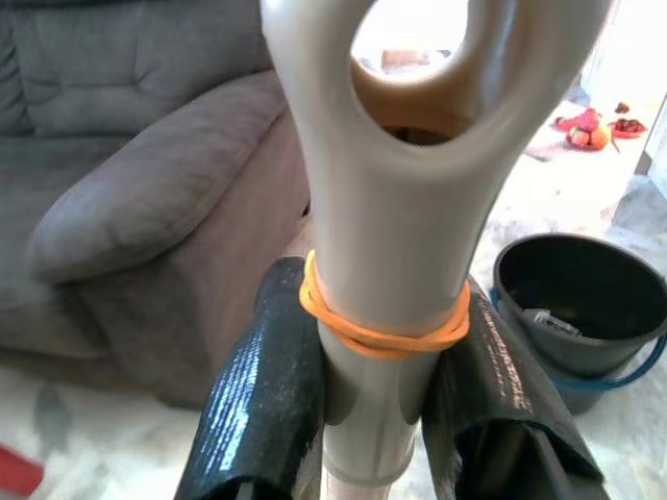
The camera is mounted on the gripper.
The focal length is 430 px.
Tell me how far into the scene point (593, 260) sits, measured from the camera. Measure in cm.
87.7 cm
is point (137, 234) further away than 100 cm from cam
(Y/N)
N
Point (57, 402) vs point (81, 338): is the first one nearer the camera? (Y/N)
N
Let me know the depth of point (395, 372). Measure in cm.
6.4 cm
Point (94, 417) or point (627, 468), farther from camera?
Point (94, 417)
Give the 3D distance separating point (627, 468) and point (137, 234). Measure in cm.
94.0 cm
